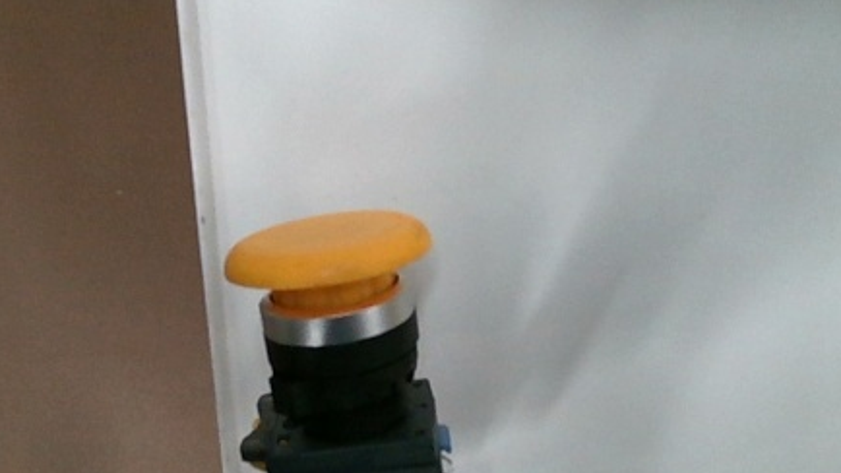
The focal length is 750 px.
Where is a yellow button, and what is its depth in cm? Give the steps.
Pixel: (326, 264)
Edges: (228, 281), (429, 247)
Apparent size = √((429 − 228)² + (281 − 247)²) = 204 px
Real size ≈ 4.1 cm
Distance = focal length × real size / apparent size = 750 × 4.1 / 204 = 15.1 cm
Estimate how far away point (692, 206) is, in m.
0.19
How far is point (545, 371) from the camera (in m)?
0.20
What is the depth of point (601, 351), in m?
0.20
